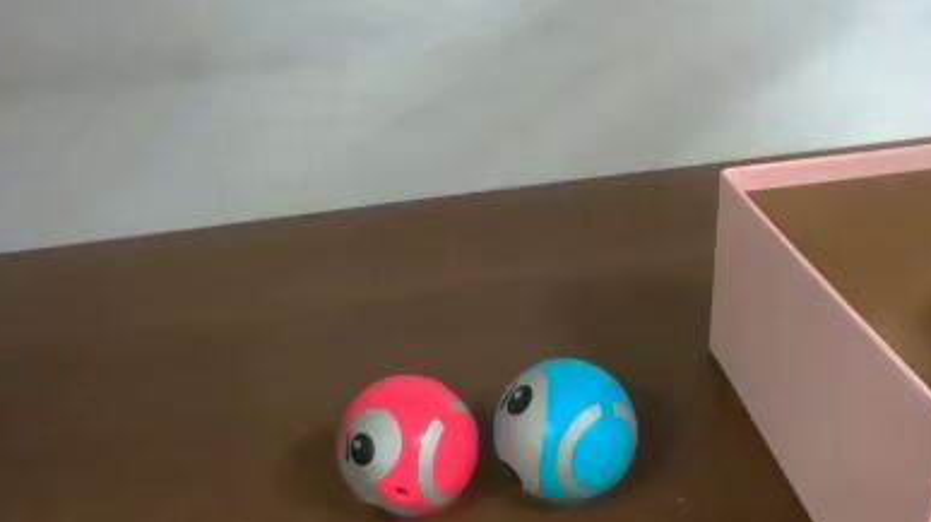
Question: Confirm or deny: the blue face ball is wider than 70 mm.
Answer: No.

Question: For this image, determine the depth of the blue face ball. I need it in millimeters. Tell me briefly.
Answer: The distance from the camera to the blue face ball is 301 mm.

